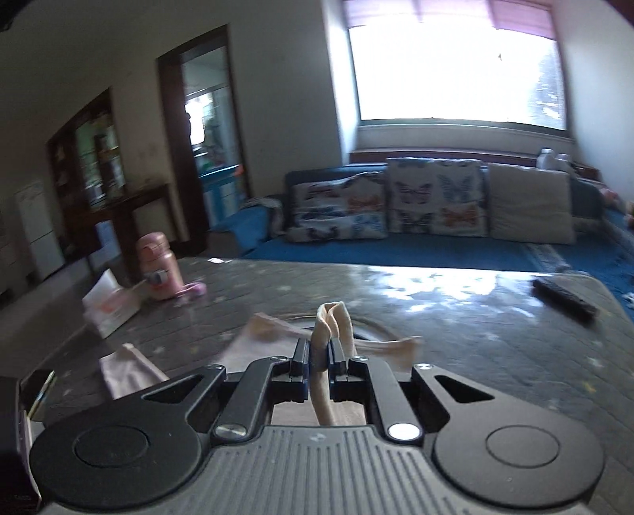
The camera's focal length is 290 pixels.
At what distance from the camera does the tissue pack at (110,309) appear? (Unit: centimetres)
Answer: 51.7 centimetres
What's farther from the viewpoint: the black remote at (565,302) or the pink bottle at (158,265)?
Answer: the pink bottle
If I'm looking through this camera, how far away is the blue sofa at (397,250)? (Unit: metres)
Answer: 1.507 metres
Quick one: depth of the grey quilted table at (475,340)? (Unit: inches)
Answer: 15.5 inches
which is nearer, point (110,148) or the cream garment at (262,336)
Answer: the cream garment at (262,336)
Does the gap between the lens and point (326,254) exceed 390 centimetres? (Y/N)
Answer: N
